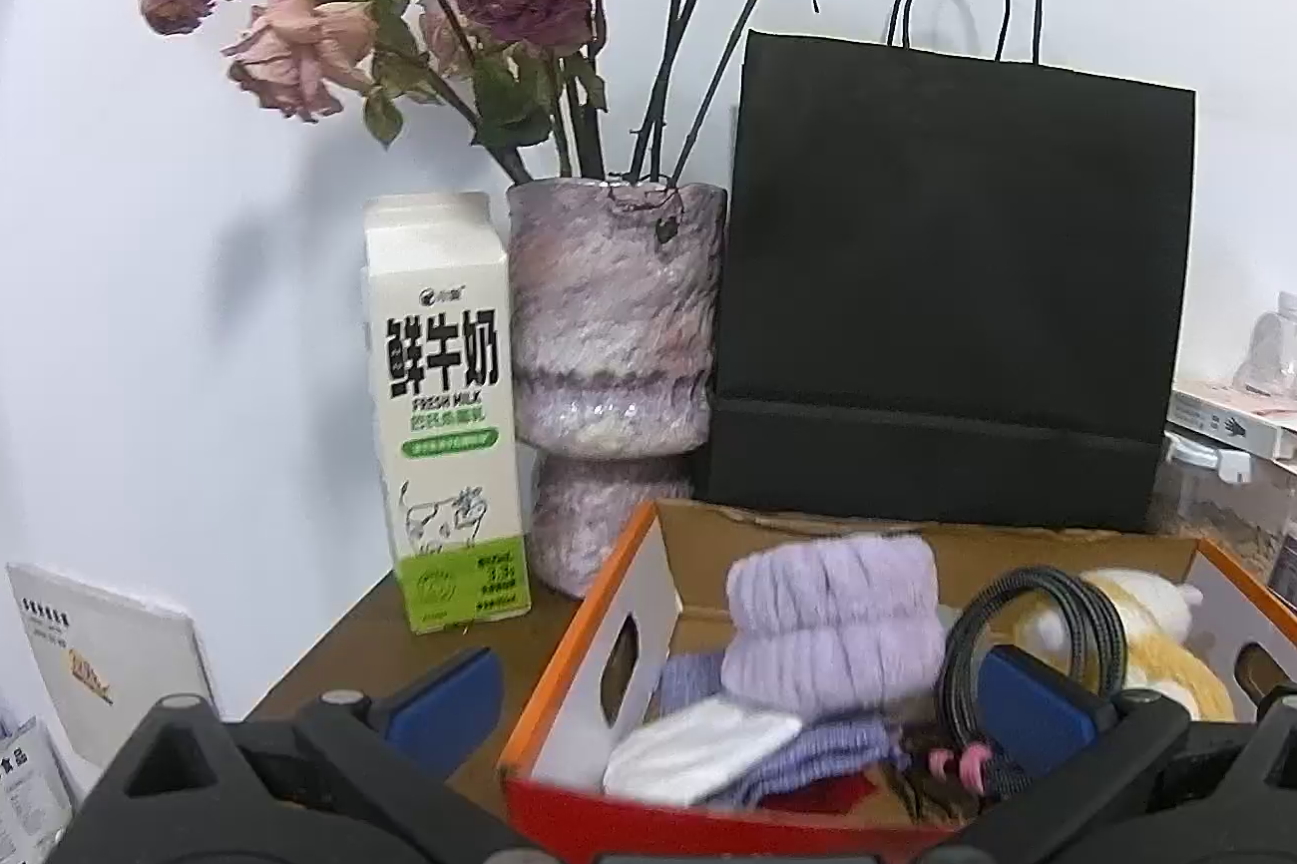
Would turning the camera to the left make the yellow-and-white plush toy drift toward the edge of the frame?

yes

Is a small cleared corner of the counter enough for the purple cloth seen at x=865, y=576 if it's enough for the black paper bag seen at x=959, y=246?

yes

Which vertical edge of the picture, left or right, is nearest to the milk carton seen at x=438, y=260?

left

